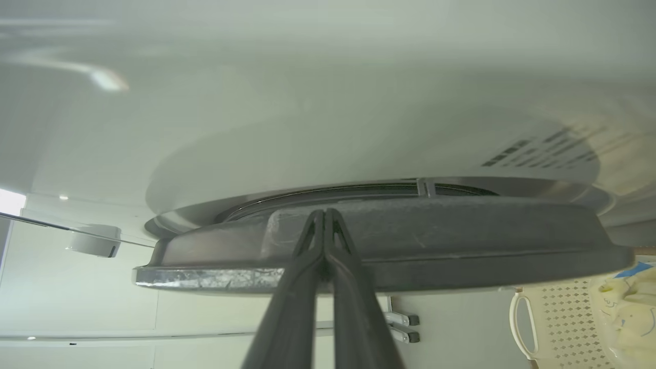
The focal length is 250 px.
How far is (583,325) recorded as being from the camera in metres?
0.422

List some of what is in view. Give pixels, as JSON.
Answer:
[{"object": "washing machine door", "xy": [462, 241]}]

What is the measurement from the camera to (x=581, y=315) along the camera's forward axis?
42.6cm

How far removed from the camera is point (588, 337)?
417 mm
